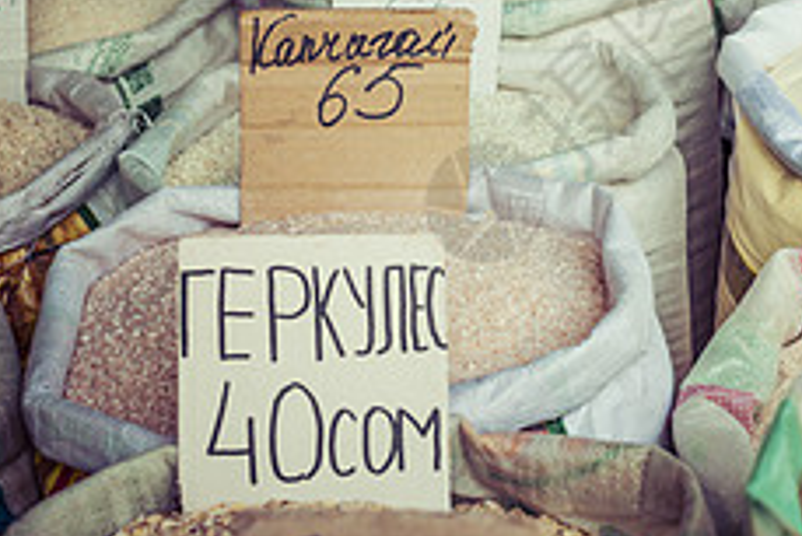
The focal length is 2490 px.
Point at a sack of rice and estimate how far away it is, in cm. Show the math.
Location: (495, 348)
Edges: (40, 334), (649, 306)
Apparent size = √((649 - 40)² + (334 - 306)²) = 610 px
Physical size ≈ 44.5 cm
Distance = focal length × physical size / apparent size = 2490 × 44.5 / 610 = 181.6 cm
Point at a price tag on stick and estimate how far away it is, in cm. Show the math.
Location: (313, 369)
Edges: (180, 275), (450, 467)
Apparent size = √((450 - 180)² + (467 - 275)²) = 331 px
Physical size ≈ 22.2 cm
Distance = focal length × physical size / apparent size = 2490 × 22.2 / 331 = 167.0 cm
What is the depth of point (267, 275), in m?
1.673
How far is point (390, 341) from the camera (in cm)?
166.2
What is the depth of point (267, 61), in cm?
185.5
